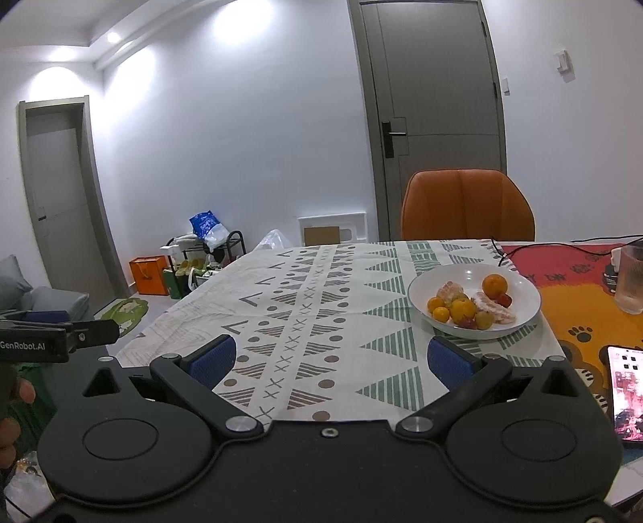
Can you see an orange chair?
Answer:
yes
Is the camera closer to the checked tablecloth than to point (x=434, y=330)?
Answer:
No checked tablecloth in view, so I can't say.
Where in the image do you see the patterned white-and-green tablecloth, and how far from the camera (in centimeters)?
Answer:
(x=322, y=305), 51.1 centimetres
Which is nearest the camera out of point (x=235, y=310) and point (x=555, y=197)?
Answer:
Point (x=235, y=310) is closer.
